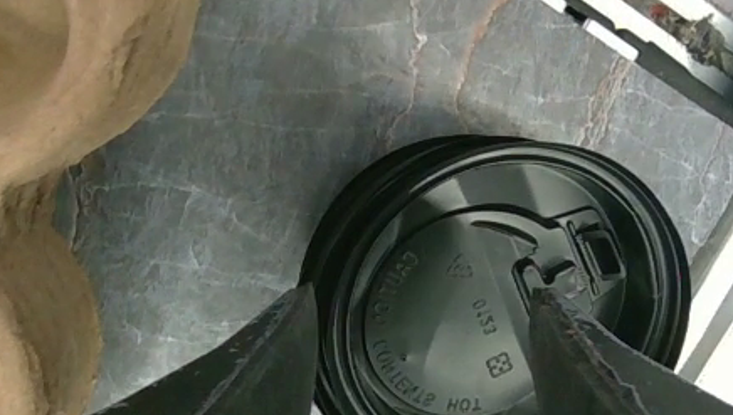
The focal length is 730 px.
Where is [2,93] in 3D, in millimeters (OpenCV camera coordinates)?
(-67, -21, 140)

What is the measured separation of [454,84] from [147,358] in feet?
0.387

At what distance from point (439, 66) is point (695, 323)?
120mm

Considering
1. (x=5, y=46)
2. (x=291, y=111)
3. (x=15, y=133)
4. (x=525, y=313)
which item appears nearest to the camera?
(x=15, y=133)

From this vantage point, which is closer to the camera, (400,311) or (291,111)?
(400,311)

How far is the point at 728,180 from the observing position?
0.222 m

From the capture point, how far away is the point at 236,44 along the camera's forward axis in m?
0.201

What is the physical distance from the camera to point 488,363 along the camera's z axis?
183mm

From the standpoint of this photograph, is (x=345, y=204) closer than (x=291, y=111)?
Yes

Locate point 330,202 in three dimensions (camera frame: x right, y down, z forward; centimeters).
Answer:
(-1.0, -0.1, 21.0)

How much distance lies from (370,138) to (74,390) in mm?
101

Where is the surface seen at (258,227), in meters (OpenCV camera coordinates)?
(-0.030, 0.006, 0.210)

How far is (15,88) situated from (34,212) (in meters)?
0.026

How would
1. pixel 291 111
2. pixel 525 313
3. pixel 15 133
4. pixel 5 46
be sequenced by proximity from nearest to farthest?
1. pixel 15 133
2. pixel 5 46
3. pixel 525 313
4. pixel 291 111

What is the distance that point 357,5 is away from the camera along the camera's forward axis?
203mm

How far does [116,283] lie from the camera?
20.9cm

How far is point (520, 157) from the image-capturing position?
0.562 feet

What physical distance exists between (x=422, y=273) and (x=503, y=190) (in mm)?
28

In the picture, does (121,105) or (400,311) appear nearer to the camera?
(121,105)

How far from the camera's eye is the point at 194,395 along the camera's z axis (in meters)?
0.091

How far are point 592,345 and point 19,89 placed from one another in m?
0.110

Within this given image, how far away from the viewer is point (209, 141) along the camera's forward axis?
0.205 meters

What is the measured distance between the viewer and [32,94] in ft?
0.435
